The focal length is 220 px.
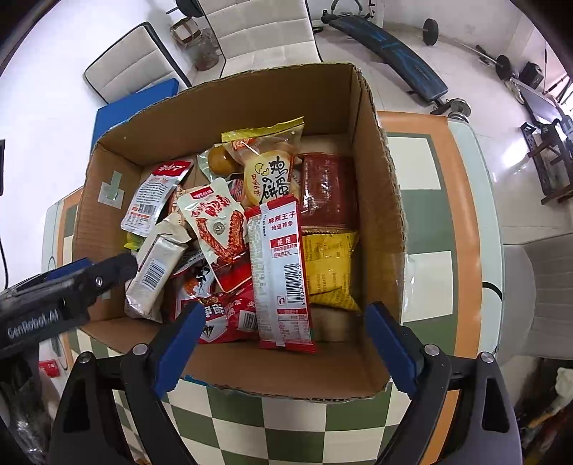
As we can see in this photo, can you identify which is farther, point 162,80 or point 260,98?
point 162,80

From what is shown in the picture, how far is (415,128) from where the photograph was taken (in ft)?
0.813

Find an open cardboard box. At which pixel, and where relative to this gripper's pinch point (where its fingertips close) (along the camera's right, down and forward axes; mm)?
(384,201), offset (64, -61, 7)

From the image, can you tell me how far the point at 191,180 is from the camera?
0.282 m

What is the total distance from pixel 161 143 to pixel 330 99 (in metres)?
0.223

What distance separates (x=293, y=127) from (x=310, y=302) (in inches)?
7.15

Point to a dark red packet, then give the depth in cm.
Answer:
(328,190), 23.1 cm

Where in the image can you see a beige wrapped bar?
(158, 262)

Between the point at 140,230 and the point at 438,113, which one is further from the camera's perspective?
the point at 438,113

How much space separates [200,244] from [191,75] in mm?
1924

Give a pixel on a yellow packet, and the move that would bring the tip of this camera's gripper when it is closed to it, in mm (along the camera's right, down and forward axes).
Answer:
(330, 269), offset (40, -8, 70)

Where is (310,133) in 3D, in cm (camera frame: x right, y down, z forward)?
(3.0, -13.0, 25.1)

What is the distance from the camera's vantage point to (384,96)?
1094 millimetres

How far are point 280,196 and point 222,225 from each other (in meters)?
0.069

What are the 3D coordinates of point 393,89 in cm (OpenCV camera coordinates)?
(71.2, -98.9, 108.7)

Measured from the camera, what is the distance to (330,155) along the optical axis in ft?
0.793

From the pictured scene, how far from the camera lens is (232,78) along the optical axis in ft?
0.533

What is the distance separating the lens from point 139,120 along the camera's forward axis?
0.634 ft

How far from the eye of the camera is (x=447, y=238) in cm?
22.2

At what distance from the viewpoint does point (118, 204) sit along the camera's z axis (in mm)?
257

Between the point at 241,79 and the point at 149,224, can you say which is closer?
the point at 241,79
